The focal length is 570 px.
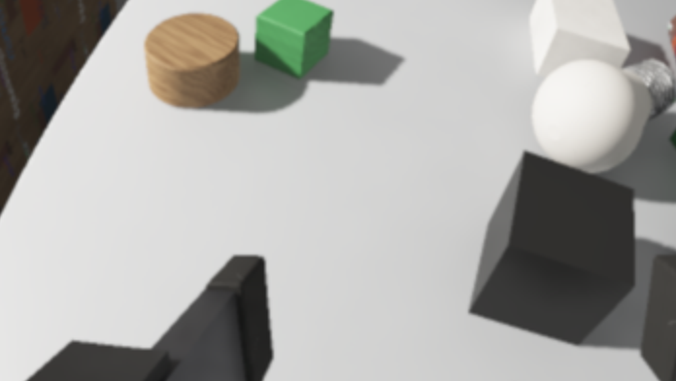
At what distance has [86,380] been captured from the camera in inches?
2.62

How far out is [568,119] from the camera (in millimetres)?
192

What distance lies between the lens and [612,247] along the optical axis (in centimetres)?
14.6

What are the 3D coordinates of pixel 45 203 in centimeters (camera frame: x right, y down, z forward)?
(-10.1, 0.4, 18.1)

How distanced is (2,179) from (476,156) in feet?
2.06

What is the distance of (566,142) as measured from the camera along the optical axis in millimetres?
196

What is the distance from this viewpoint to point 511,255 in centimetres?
14.6

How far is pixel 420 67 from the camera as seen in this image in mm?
250

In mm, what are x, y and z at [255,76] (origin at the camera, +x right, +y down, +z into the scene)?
(-35, -47, 233)

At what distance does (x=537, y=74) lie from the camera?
0.26 m

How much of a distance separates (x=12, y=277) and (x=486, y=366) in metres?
0.15

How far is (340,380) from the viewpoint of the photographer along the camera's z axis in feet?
0.51
